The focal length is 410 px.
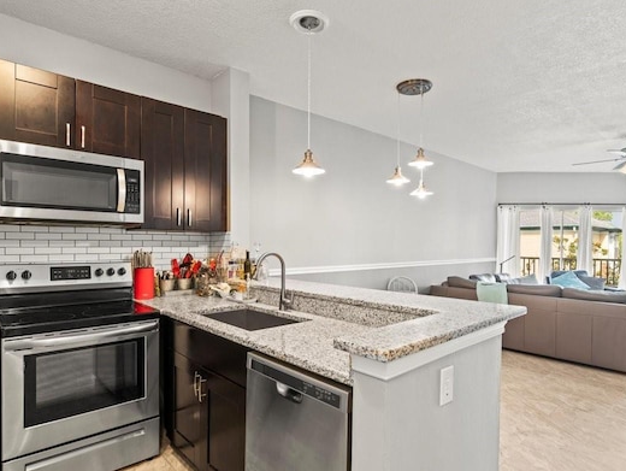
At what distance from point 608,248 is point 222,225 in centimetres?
780

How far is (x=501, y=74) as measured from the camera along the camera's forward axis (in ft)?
10.9

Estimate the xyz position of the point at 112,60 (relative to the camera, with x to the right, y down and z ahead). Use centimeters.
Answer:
(-148, -129, 308)

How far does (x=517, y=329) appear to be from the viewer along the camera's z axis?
4742mm

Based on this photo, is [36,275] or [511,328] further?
[511,328]

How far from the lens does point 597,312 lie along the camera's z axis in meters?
4.12

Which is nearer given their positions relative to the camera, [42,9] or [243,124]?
[42,9]

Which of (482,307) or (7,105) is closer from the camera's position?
(482,307)

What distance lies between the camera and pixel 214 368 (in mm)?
2020

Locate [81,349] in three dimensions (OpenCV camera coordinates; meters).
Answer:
(-1.23, 0.61, 2.20)

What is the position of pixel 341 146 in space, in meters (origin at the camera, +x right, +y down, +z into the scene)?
(0.34, -1.06, 4.84)

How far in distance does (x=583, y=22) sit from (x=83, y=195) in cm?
332

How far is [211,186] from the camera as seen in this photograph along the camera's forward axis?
3.27m

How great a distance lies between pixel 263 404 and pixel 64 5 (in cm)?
258

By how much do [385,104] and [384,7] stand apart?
177cm

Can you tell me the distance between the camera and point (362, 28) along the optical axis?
8.76 ft

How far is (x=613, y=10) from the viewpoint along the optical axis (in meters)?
2.37

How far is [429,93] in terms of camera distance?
3.82 m

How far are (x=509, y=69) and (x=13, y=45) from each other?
3544 mm

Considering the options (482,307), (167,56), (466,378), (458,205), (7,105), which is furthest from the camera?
(458,205)

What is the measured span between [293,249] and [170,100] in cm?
181

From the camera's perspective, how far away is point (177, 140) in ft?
10.0

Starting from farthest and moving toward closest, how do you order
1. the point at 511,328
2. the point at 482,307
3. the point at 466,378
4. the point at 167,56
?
the point at 511,328, the point at 167,56, the point at 482,307, the point at 466,378
